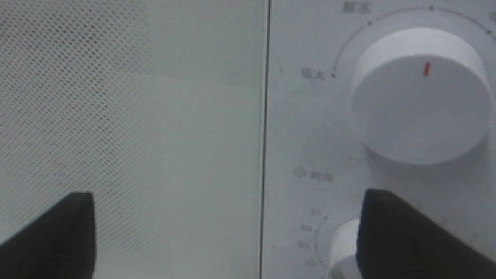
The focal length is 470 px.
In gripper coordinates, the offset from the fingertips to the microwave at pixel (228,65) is 0.1 centimeters right, 2.8 centimeters up and 5.1 centimeters forward.
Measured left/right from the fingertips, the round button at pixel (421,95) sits 5.2 centimeters right.
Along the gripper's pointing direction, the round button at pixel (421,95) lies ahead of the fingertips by 1.6 centimeters.
